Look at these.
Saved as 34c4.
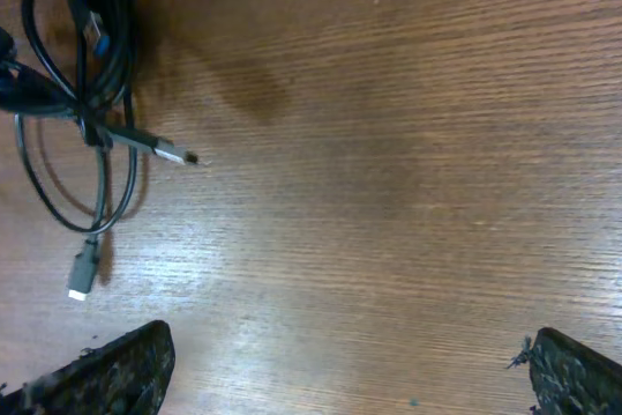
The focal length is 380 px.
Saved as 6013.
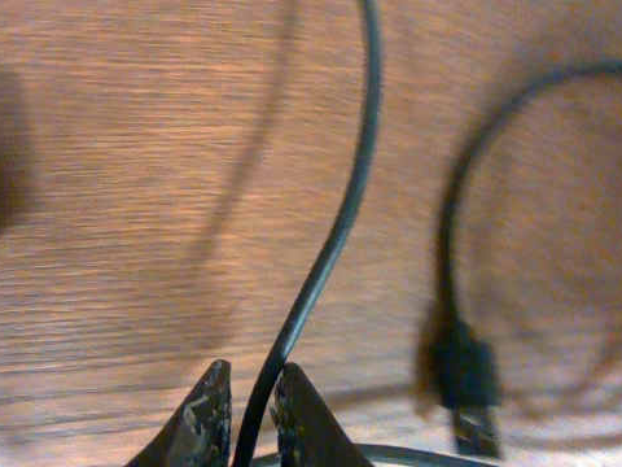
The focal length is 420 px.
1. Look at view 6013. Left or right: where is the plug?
right
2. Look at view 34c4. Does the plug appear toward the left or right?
left
